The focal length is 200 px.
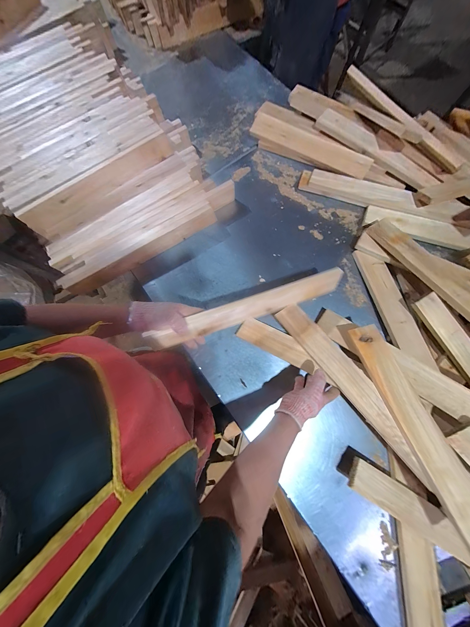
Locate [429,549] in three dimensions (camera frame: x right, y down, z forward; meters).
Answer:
(0.456, 0.552, 0.473)

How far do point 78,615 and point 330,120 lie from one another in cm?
108.2

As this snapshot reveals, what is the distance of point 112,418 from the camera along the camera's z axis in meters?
0.197

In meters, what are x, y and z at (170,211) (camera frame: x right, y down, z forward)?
(-0.201, -0.314, 0.625)

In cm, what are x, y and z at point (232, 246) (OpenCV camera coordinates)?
(-0.8, -22.3, 67.6)

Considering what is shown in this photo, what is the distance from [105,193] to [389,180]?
36.54 inches

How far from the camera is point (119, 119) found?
63.6 cm

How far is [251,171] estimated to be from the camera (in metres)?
0.733

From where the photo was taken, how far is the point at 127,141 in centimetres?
60.9

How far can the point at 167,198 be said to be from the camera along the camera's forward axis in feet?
2.083

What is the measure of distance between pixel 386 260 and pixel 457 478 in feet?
1.723

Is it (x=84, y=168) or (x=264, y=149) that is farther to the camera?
(x=264, y=149)

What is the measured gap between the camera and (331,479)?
0.524 meters

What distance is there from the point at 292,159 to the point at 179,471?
3.012 feet

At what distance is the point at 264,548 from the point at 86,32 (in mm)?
2334

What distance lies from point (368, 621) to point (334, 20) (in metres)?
2.109

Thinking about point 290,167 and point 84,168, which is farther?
point 290,167

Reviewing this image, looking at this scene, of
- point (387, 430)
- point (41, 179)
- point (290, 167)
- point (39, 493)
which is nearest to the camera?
point (39, 493)

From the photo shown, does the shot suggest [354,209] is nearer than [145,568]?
No

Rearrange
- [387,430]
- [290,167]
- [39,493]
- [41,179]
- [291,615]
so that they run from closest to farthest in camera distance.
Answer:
[39,493] → [387,430] → [41,179] → [290,167] → [291,615]

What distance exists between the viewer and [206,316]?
0.459 meters

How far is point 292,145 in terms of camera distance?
0.704 metres

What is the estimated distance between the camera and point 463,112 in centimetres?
61.0
